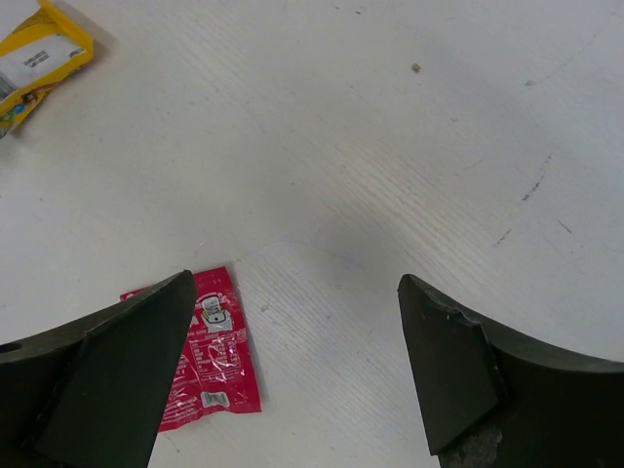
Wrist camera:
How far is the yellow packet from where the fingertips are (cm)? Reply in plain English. Around 26.1 cm to the yellow packet.
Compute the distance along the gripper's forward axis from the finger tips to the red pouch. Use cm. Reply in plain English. Around 1.5 cm forward.
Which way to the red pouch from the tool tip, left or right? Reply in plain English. I'd say left.
